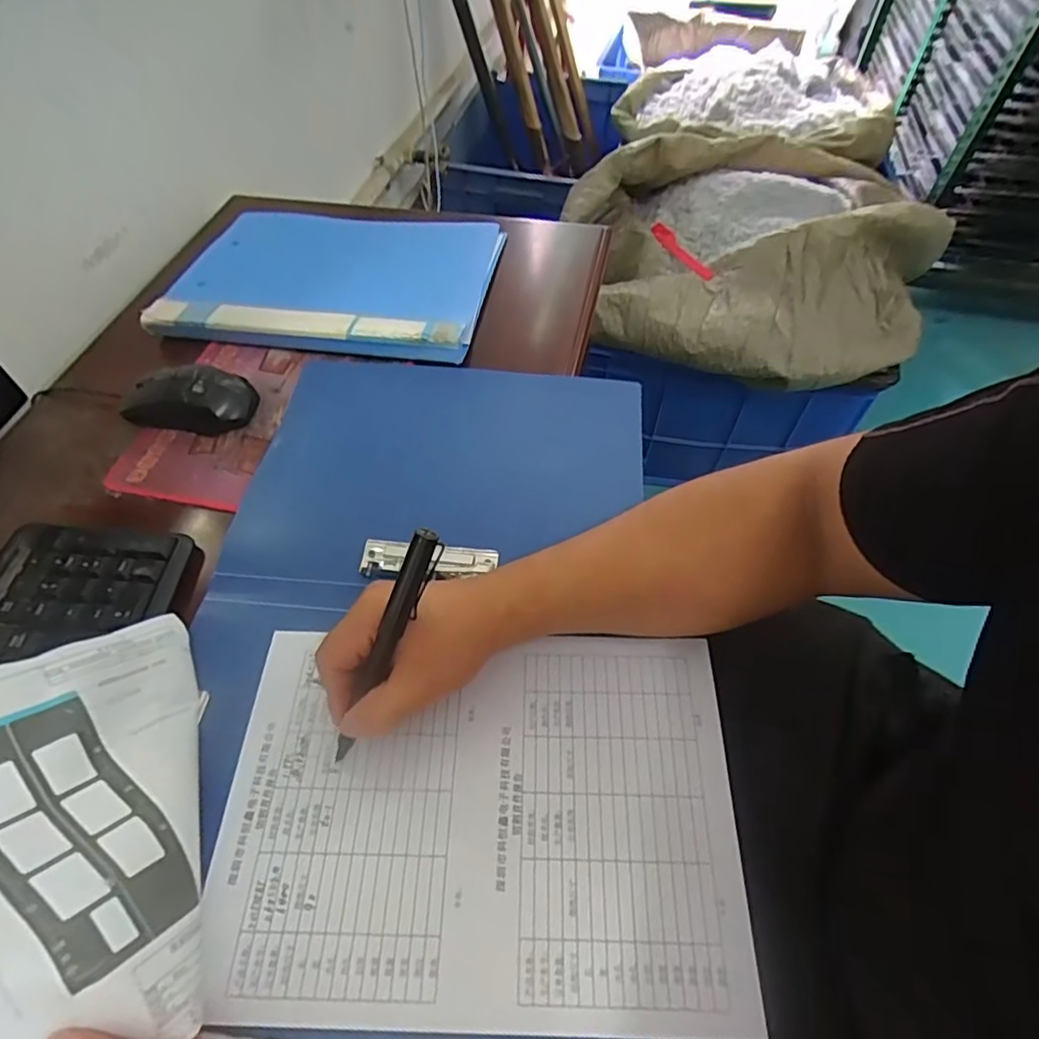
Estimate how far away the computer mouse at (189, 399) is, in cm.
53.8
